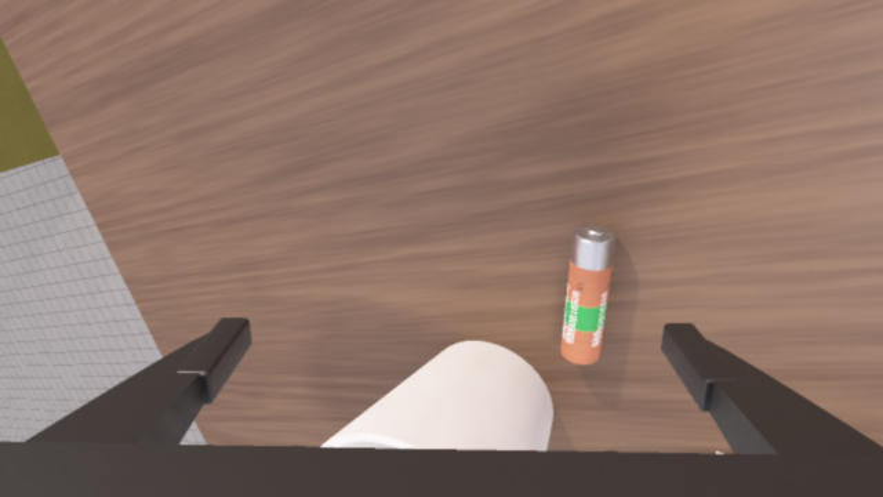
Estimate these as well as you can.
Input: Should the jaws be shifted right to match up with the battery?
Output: yes
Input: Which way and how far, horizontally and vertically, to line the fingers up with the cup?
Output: right: 0.2 cm, down: 5.5 cm
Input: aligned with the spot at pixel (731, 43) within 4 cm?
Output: no
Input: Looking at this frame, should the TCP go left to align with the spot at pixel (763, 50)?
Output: no
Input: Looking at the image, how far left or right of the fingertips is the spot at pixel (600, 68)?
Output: right: 4.5 cm
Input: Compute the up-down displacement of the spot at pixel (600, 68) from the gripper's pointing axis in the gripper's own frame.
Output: up: 5.7 cm
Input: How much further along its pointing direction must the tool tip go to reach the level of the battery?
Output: 6.7 cm
